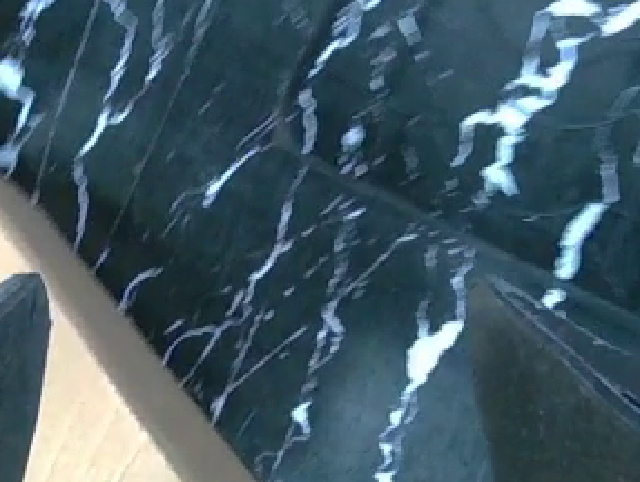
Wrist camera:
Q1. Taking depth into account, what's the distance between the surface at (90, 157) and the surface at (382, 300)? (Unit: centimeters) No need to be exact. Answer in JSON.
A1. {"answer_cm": 12}

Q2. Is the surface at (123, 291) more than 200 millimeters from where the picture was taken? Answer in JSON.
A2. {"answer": true}

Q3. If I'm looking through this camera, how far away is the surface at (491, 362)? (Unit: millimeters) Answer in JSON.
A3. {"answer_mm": 137}

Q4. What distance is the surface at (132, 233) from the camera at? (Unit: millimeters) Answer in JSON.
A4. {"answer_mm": 325}

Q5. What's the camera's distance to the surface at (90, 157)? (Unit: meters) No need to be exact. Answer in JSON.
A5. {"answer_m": 0.32}

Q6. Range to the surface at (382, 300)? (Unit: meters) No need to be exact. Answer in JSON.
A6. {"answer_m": 0.33}

